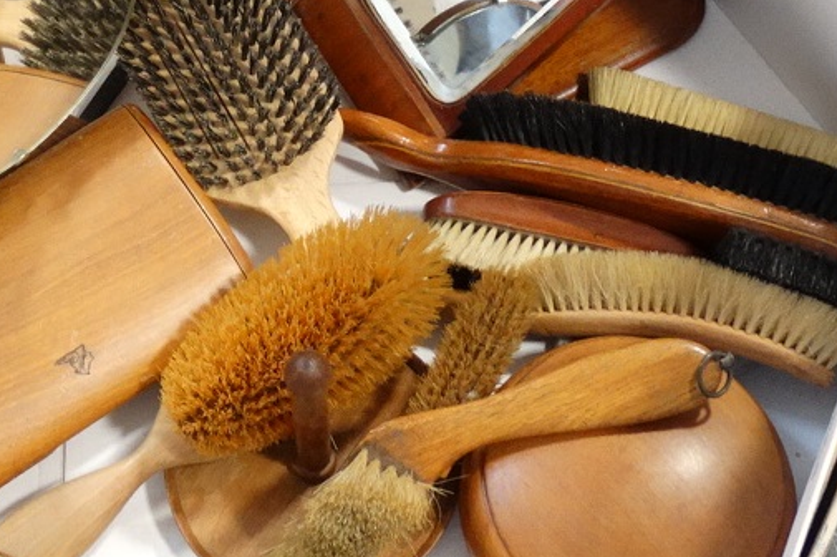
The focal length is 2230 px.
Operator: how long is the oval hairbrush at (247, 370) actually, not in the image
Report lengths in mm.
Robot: Estimated 218 millimetres.
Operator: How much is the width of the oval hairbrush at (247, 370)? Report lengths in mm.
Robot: I'd estimate 62 millimetres.
